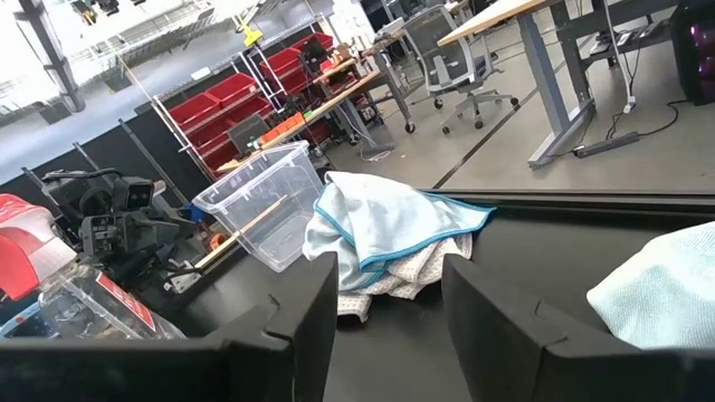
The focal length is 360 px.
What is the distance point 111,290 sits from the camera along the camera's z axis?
0.24 meters

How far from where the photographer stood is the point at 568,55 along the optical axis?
7.856ft

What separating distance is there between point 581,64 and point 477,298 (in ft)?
9.49

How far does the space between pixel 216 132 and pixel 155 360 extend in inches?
187.47

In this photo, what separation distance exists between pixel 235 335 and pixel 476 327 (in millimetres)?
53

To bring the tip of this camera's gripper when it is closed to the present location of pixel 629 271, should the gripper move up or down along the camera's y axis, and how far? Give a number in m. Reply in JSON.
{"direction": "down", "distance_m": 0.024}

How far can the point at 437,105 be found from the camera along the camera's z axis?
433.6 centimetres

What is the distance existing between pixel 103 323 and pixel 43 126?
5.17 m

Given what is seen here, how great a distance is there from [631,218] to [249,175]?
65.0 centimetres

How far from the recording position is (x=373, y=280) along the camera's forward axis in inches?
15.27

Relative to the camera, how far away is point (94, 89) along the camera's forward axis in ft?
14.02

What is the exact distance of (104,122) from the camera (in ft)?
14.10

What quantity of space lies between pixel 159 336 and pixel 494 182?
222.9 centimetres

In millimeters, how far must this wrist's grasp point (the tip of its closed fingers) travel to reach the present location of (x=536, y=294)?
243

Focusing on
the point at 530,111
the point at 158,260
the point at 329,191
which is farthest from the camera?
the point at 530,111

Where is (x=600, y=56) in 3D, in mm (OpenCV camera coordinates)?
(1603, -978, 2373)

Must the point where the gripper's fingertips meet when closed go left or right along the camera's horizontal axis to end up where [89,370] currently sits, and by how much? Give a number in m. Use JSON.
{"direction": "left", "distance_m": 0.037}

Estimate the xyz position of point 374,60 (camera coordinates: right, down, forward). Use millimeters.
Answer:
(170, -1516, 3823)

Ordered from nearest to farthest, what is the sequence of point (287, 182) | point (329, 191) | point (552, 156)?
point (329, 191), point (287, 182), point (552, 156)

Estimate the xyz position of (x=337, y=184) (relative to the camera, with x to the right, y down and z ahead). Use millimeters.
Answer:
(-24, -22, 423)

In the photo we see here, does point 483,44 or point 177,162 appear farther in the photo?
point 177,162

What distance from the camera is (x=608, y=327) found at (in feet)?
0.81

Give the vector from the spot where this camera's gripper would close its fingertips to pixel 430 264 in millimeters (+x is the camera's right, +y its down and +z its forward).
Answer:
(62, 42, 257)

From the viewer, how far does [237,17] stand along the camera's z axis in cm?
498.9

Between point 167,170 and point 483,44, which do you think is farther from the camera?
point 167,170

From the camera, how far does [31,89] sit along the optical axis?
155.86 inches

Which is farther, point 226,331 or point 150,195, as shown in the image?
point 150,195
